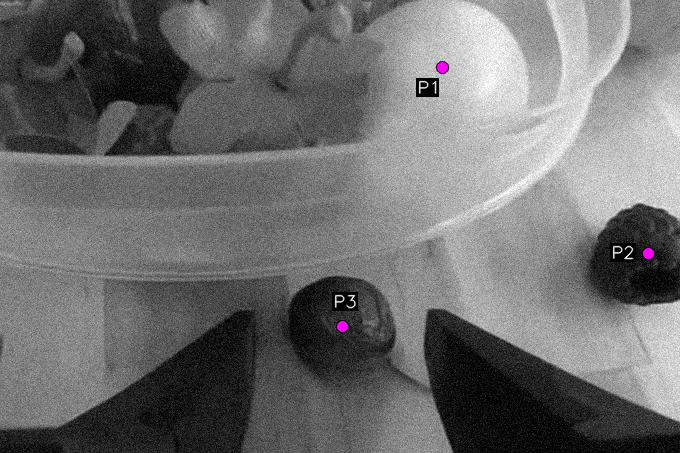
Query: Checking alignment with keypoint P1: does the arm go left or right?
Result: Right.
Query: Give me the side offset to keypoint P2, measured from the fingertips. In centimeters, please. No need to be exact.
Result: Right 7 centimeters.
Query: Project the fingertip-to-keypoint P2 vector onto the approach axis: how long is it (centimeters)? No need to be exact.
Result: 1 centimeter.
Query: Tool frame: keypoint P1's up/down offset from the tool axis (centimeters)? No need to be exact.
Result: Up 6 centimeters.
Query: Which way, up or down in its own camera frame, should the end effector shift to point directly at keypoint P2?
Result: Up.
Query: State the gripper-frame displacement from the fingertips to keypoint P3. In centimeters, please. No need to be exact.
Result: Left 0 centimeters, up 1 centimeter, back 1 centimeter.
